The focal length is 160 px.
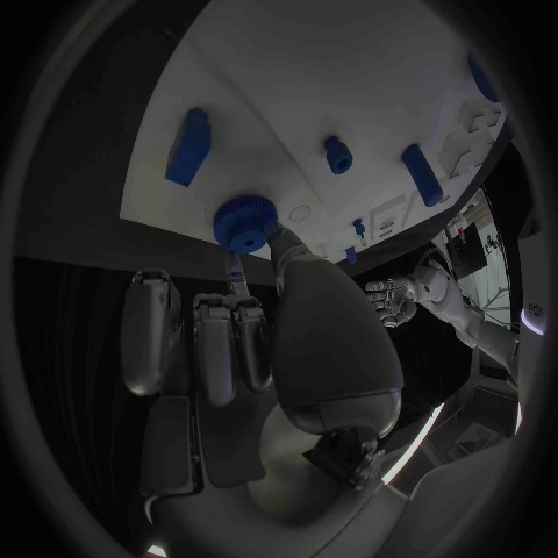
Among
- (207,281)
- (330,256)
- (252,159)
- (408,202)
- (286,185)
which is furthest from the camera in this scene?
(330,256)

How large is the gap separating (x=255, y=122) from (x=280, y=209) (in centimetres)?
7.8

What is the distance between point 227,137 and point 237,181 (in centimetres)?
3.1

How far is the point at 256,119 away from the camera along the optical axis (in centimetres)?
6.5

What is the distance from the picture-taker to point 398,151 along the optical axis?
0.251 ft

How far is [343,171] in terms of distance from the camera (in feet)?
0.239

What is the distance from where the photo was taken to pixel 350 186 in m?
0.107

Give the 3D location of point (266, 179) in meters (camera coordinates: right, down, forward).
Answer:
(-0.006, -0.057, 0.105)

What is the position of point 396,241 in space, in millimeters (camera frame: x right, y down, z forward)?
(330, -79, 343)

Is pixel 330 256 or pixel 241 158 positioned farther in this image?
pixel 330 256

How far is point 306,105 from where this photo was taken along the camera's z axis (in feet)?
0.171

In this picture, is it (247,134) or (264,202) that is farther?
(264,202)

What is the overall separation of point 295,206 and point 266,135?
0.072 meters

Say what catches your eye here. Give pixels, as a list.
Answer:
- board [326,70]

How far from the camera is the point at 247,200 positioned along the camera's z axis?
0.111m

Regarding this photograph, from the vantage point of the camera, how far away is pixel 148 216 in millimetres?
95

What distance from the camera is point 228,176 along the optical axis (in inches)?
3.64
